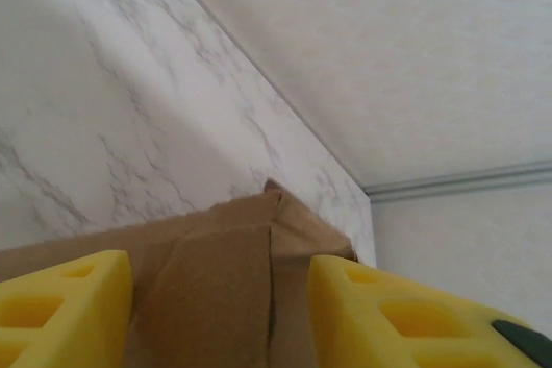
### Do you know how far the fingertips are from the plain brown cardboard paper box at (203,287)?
Around 0.5 centimeters to the plain brown cardboard paper box at (203,287).

